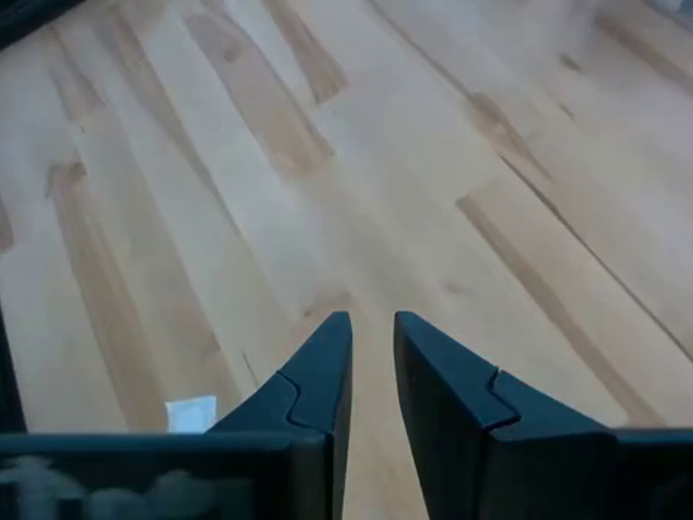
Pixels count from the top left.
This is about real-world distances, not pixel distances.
Measure the point at (683, 169) to the point at (49, 87), straight line. Tell me briefly. About 514 mm, straight-line.
Measure the point at (202, 406) to the point at (58, 421), straight line. Answer in a sentence. It's about 102 mm.
Do you think the point at (207, 276) or the point at (394, 380) is closer to the camera? Tell me briefly. The point at (394, 380), I think.
depth from camera for the point at (633, 350)
Answer in a sentence. Its depth is about 253 mm.
which is nearer, the point at (49, 87) or the point at (58, 421)
Answer in a sentence. It looks like the point at (58, 421) is nearer.
What's the range from the camera to the point at (683, 169)? Tell me briefly. Maybe 284 mm.
